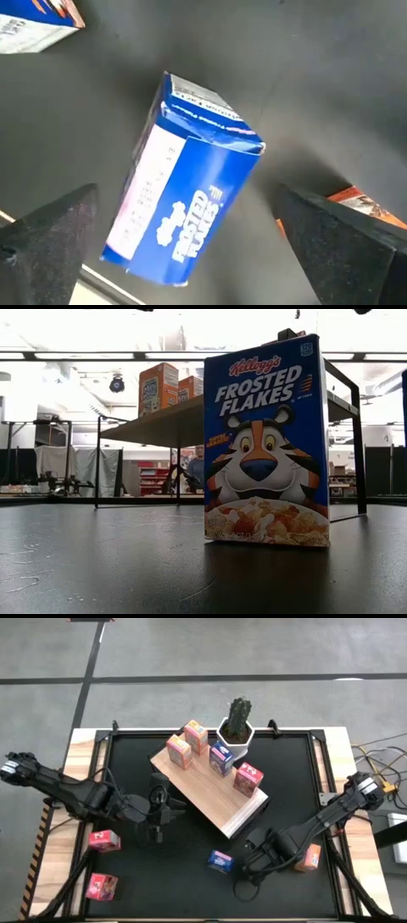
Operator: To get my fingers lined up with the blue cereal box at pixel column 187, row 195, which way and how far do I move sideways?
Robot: Roughly 3 mm left.
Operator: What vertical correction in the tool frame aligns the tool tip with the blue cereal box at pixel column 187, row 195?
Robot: 5 mm up.
